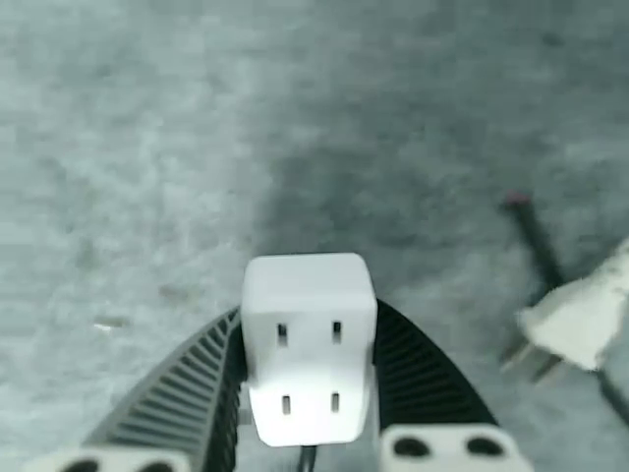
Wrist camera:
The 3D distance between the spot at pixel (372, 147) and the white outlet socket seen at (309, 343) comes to 50 millimetres.
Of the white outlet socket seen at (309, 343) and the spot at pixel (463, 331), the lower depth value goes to the white outlet socket seen at (309, 343).
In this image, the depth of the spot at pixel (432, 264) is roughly 123 millimetres.
